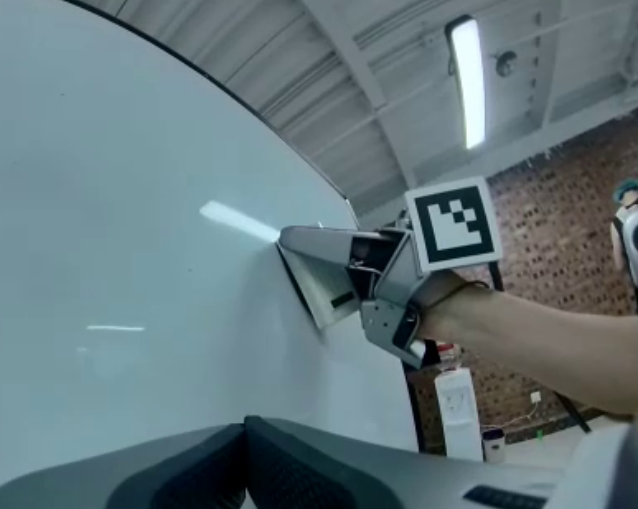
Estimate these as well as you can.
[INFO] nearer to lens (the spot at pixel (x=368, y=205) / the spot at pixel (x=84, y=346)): The spot at pixel (x=84, y=346).
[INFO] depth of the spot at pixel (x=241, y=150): 31.8 centimetres.
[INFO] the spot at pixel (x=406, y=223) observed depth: 23.2 centimetres.
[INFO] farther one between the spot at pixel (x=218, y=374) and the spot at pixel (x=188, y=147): The spot at pixel (x=188, y=147).
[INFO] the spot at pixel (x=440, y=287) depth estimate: 20.6 centimetres.
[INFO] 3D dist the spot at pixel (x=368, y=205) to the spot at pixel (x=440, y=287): 297.1 centimetres.
